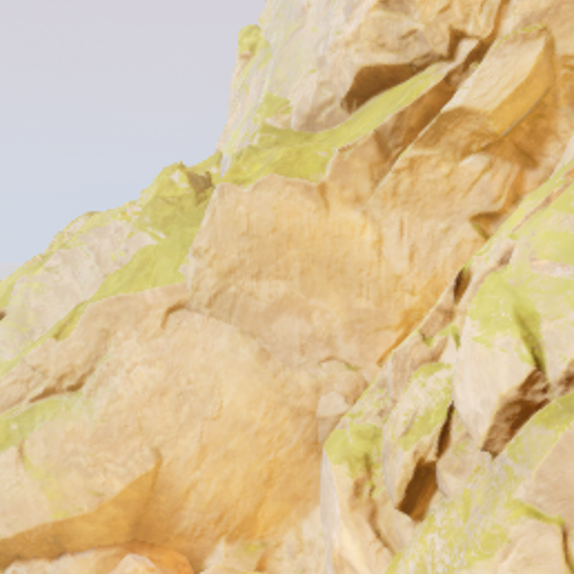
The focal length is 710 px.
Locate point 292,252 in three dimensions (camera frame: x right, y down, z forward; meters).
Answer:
(0.03, -0.72, 16.74)

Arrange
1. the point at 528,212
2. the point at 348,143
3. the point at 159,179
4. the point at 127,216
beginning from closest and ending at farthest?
the point at 528,212 → the point at 348,143 → the point at 127,216 → the point at 159,179

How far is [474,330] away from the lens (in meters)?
12.8

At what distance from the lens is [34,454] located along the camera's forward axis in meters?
18.2

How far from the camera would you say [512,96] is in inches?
584

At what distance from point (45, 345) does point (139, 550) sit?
20.3 ft

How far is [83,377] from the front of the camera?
18701 mm

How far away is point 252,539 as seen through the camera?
18840mm

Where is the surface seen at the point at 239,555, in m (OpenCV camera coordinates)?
(-1.33, 7.32, 18.69)

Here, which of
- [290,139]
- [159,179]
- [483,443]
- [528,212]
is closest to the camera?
[483,443]

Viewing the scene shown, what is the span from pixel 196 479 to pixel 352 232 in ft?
24.6

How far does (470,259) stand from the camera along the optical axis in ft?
47.2

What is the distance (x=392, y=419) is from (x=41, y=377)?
9857mm

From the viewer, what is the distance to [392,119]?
51.4ft

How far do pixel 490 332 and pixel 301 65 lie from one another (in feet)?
30.8

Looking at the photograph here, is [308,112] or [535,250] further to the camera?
[308,112]

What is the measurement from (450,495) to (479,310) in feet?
11.4

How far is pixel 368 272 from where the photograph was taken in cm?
1653

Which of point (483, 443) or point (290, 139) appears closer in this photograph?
point (483, 443)

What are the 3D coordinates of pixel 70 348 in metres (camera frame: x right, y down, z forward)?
(-5.94, 1.68, 18.68)

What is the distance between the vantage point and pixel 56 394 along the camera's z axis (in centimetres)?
1900

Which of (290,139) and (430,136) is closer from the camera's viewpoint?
(430,136)

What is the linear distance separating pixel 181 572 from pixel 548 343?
39.1 feet
